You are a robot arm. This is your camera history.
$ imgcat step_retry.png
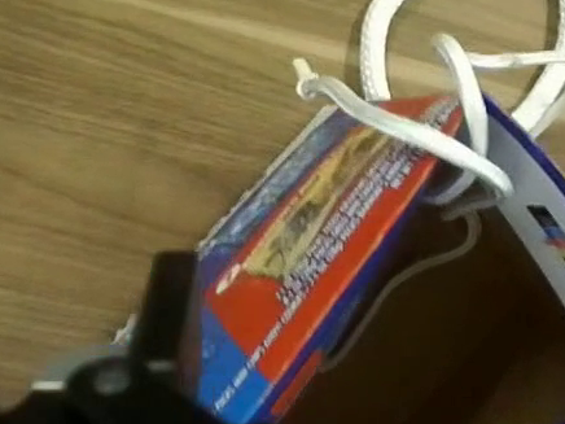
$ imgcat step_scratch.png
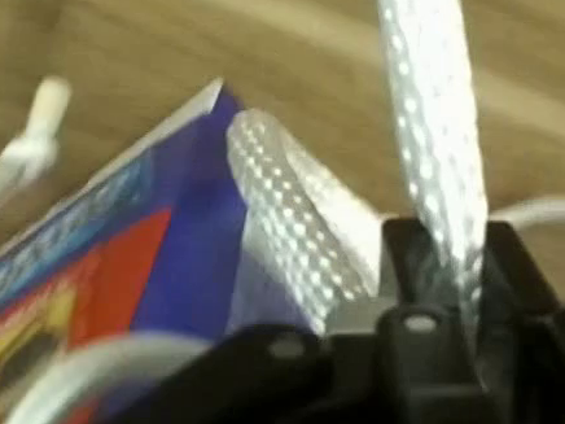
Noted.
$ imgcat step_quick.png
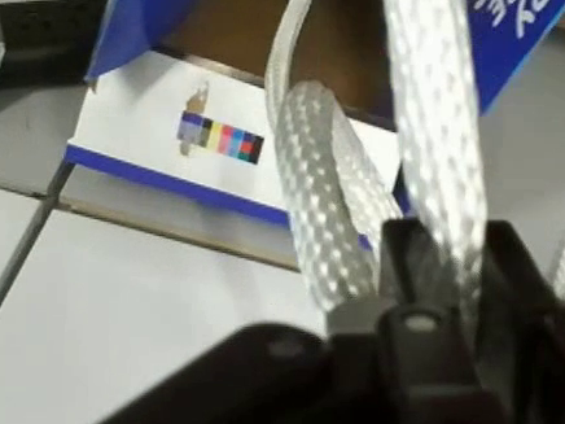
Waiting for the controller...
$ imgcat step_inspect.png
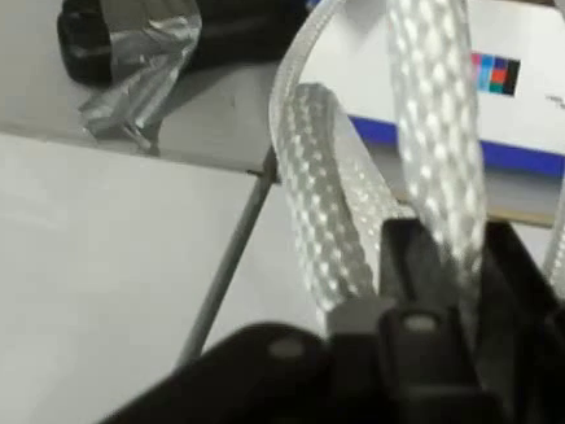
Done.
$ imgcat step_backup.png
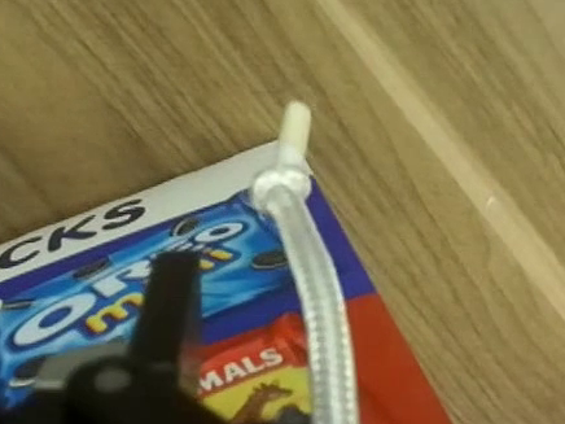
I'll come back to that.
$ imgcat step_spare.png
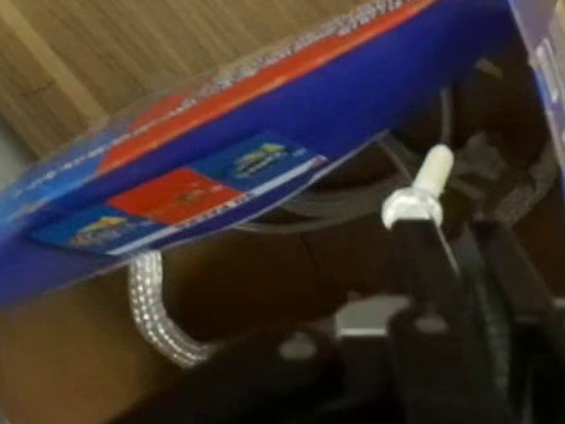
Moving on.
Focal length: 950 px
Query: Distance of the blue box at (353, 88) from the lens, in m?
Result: 0.253 m, roughly.
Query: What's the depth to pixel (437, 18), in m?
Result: Pixel (437, 18) sits about 0.230 m away.
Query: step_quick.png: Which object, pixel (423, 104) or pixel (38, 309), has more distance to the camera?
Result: Pixel (38, 309), it's more distant.
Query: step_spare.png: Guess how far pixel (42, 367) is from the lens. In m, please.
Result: Looks like 0.402 m.
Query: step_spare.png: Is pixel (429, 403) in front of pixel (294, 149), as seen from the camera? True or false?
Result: true
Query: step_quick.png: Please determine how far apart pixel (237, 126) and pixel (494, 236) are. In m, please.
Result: approx 0.301 m
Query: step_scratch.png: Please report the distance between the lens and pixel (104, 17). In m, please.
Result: Somewhere near 0.319 m.
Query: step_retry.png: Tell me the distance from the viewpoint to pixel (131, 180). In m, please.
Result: 0.526 m, roughly.
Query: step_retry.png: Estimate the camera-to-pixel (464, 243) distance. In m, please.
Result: About 0.541 m.
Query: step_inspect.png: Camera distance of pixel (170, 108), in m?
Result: Depth: 0.469 m.
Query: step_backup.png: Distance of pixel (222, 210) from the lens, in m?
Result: It's about 0.285 m away.
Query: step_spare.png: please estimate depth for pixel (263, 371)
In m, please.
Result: It's about 0.116 m away.
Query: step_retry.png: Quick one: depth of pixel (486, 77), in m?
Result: Roughly 0.548 m from the viewpoint.
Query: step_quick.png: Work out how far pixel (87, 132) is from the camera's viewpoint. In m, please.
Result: Estimated at 0.465 m.
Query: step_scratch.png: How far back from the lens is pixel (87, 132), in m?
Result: Roughly 0.340 m.
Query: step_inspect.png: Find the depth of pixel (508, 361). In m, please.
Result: The depth is 0.145 m.
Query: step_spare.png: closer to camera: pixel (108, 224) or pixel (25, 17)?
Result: Pixel (108, 224) is the nearer one.
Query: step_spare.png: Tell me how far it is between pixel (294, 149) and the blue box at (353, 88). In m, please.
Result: About 0.035 m, straight-line.
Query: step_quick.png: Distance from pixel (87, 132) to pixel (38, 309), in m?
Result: 0.088 m
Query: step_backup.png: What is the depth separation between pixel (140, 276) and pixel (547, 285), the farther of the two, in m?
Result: Close to 0.098 m.
